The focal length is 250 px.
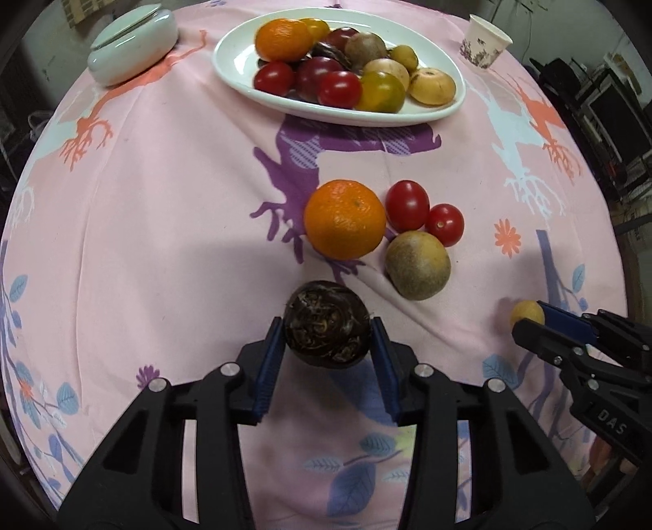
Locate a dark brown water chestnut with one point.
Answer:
[328,326]

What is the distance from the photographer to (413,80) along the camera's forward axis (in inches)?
6.67

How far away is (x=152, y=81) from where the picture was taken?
0.18 m

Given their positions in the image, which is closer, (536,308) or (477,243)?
(536,308)

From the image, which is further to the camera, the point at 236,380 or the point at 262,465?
the point at 262,465

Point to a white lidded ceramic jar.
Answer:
(132,46)

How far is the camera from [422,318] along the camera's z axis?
14.5cm

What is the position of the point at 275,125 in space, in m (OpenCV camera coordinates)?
(-0.040, -0.105, 0.174)

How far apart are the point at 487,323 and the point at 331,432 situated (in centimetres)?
13.1

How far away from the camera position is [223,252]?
0.14 metres

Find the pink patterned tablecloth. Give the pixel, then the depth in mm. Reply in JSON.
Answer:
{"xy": [163, 224], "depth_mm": 144}

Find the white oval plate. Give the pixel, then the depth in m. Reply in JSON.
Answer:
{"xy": [240, 60], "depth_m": 0.180}

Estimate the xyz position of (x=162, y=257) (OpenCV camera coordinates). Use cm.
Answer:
(-10.7, -0.2, 13.9)

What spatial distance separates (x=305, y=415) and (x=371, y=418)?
0.04 metres

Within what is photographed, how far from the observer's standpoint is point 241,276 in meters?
0.14

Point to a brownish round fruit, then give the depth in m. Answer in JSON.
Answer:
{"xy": [418, 265], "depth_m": 0.128}

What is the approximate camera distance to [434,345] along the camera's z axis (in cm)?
14.4

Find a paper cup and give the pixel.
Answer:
(484, 43)

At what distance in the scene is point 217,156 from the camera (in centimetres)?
15.9

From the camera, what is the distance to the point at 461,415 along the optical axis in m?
0.06

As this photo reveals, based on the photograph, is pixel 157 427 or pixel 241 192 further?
pixel 241 192

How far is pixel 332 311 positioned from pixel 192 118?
190 mm

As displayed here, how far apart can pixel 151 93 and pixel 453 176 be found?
312mm
